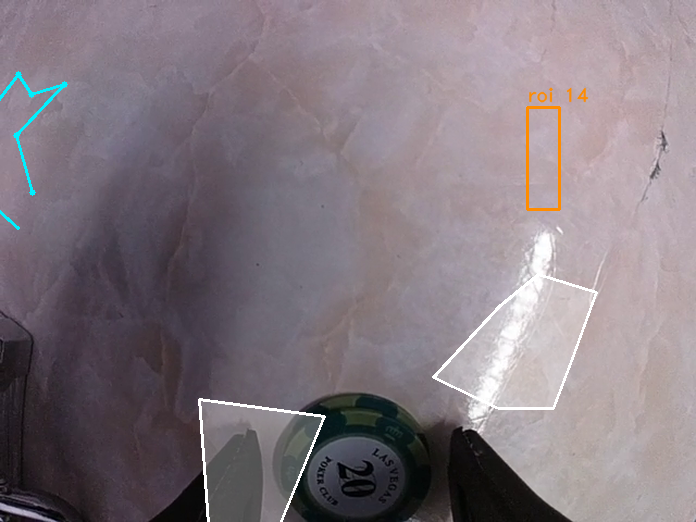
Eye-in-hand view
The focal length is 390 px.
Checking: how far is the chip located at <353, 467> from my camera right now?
The chip located at <353, 467> has a depth from the camera of 8.8 cm.
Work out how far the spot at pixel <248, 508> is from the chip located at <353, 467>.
The straight-line distance between the spot at pixel <248, 508> and the chip located at <353, 467> is 2.9 cm.
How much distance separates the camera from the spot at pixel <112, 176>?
From the look of it, the spot at pixel <112, 176> is 10.4 cm from the camera.
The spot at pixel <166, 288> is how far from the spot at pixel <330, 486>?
The estimated distance from the spot at pixel <166, 288> to the spot at pixel <330, 486> is 7.0 cm.
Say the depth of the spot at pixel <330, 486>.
From the viewpoint of this photo, the spot at pixel <330, 486> is 8.8 cm away.
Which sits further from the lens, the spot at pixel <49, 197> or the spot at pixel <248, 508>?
In terms of distance to the camera, between the spot at pixel <248, 508> and the spot at pixel <49, 197> the larger belongs to the spot at pixel <49, 197>.
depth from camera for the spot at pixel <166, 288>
The camera depth at the spot at pixel <166, 288> is 10.1 cm.
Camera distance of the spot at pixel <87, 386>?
The range from the camera to the spot at pixel <87, 386> is 10.0 cm.
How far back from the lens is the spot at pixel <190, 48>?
The picture puts the spot at pixel <190, 48> at a depth of 10.6 cm.
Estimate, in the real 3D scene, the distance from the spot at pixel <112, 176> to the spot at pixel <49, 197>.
The actual distance between the spot at pixel <112, 176> and the spot at pixel <49, 197> is close to 3.0 cm.
